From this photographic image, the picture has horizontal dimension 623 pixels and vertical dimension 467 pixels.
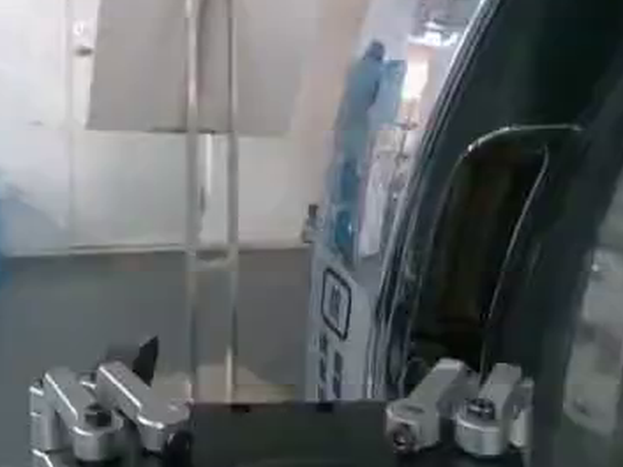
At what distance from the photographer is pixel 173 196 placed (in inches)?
126.91

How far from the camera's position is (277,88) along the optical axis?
1429 mm

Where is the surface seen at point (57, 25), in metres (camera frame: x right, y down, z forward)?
(-1.289, -1.055, 2.795)

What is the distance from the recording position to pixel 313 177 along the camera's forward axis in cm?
340.0

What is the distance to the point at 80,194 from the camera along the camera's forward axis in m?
3.006

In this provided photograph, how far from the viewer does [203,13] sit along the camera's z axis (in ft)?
4.126

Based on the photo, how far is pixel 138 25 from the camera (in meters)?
1.182

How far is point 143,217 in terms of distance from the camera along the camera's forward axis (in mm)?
3179

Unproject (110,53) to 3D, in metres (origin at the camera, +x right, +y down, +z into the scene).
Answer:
(-0.422, -0.376, 1.170)

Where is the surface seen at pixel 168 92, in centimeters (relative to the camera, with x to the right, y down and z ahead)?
(-32.0, -31.4, 126.4)

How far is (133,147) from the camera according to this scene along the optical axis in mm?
3086

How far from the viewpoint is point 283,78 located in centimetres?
143.0
